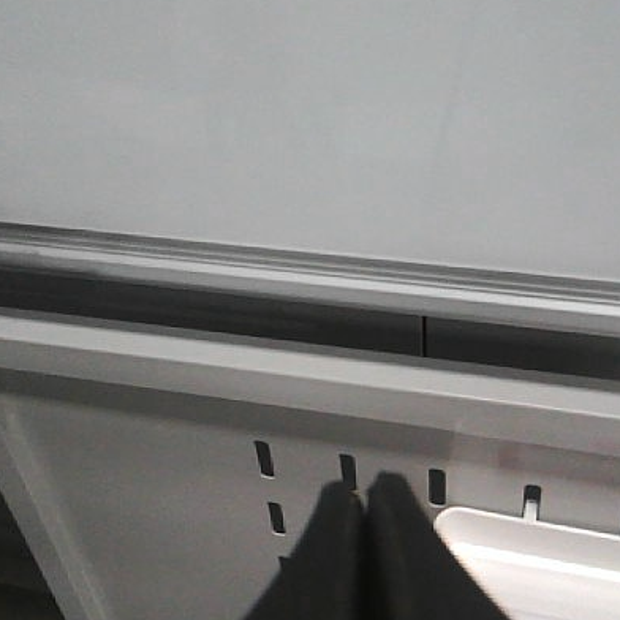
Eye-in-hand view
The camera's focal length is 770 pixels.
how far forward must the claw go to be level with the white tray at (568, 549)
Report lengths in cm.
17.5 centimeters along the approach axis.
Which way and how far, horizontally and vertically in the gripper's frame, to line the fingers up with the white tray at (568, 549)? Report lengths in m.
Shift 0.087 meters right and 0.133 meters down.
